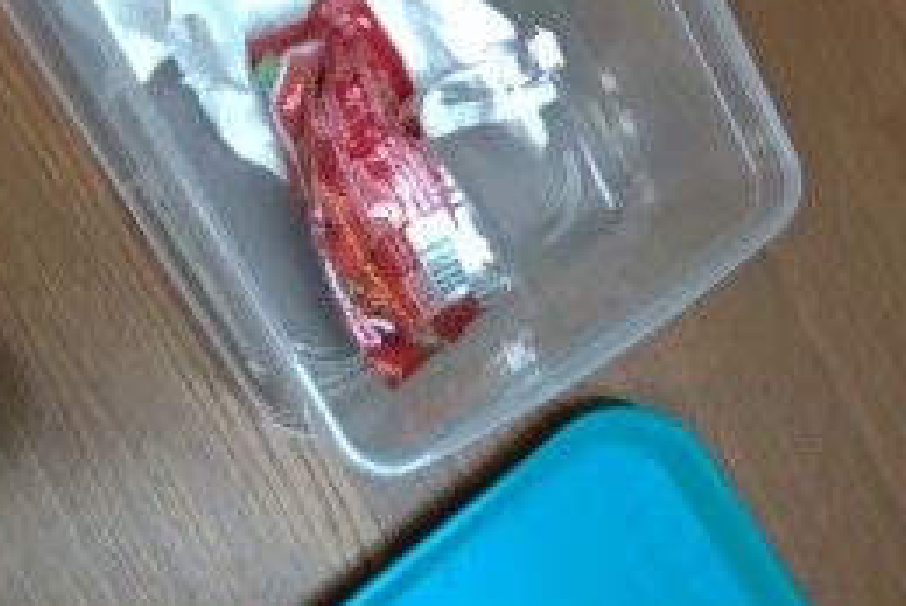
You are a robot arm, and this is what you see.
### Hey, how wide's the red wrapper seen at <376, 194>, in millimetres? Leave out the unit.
51

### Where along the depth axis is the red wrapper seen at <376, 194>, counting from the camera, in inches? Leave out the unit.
15.4

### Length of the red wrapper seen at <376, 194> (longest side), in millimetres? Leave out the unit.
124

